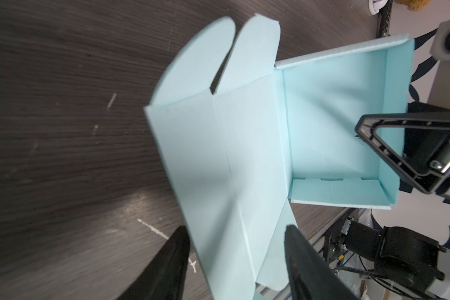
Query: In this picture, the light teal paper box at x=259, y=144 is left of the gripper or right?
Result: Right
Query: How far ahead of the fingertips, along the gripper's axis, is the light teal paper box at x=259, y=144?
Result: 7.5 centimeters
